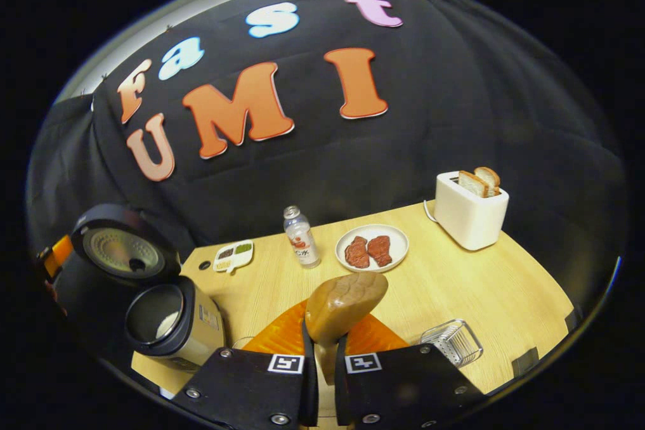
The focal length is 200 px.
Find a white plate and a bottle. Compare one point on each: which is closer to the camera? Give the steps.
White plate: pixel (366, 231), depth ≈ 62.9 cm
Bottle: pixel (296, 223), depth ≈ 49.6 cm
Comparison: 49.6 < 62.9
Answer: bottle
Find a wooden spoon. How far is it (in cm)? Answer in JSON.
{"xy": [347, 296], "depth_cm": 8.1}
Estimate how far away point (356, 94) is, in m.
0.575
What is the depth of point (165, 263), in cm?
30.5
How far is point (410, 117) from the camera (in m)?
0.611
